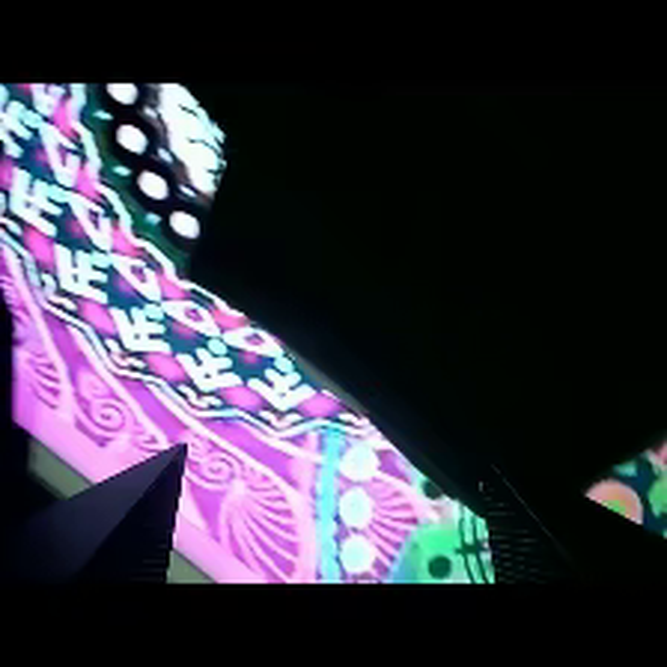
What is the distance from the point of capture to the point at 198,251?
1.004 ft

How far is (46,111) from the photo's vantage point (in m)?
0.300
